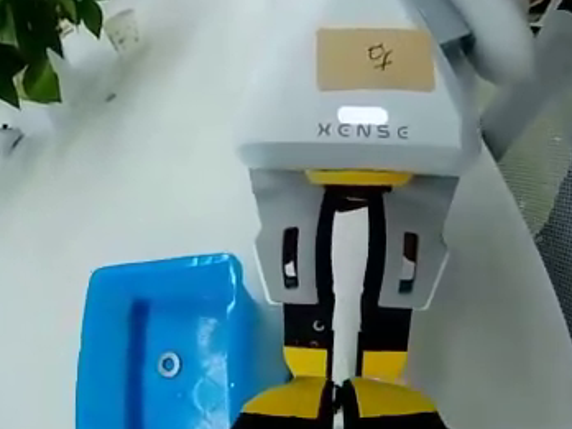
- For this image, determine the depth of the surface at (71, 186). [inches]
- The camera is 15.0in from the surface at (71, 186).
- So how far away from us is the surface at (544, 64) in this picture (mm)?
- 230mm.
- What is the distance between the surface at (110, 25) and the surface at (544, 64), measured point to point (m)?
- Straight line: 0.683m.
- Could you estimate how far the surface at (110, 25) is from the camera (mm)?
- Around 529mm.
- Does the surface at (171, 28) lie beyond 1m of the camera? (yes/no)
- no
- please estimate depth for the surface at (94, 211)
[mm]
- It's roughly 346mm from the lens.
